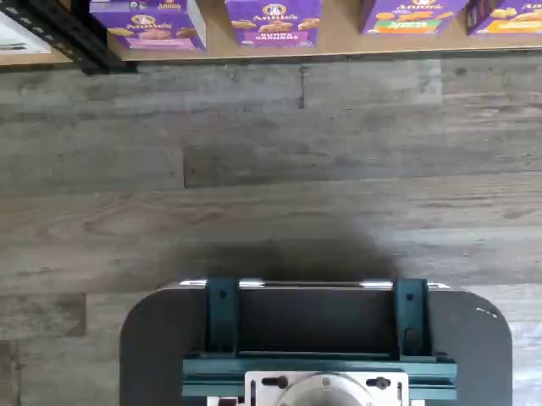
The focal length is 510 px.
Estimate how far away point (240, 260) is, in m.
0.99
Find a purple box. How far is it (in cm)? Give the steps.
Location: (144, 24)
Edges: (102, 24), (205, 24)
Size in pixels = 205 - 102 = 103 px
Actual size ≈ 16.8 cm
Distance = focal length · actual size / size in pixels = 510 · 16.8 / 103 = 83.2 cm
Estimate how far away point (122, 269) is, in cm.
99.7
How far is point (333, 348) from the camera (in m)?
0.65
